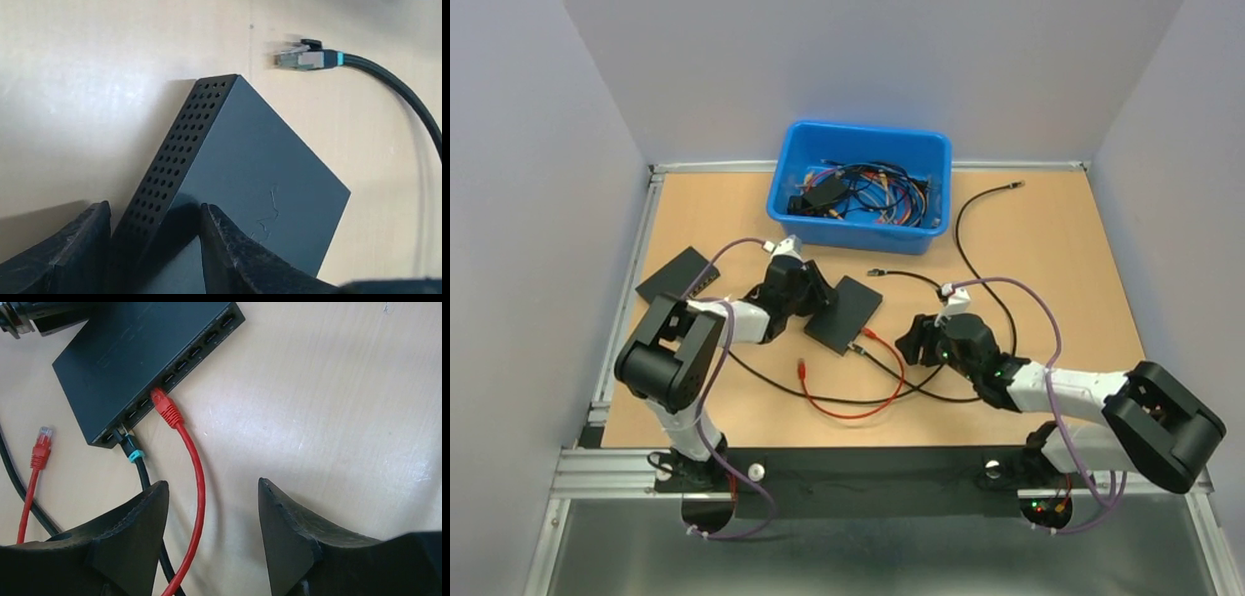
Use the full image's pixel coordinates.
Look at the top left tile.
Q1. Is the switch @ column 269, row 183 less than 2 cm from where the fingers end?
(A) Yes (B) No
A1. B

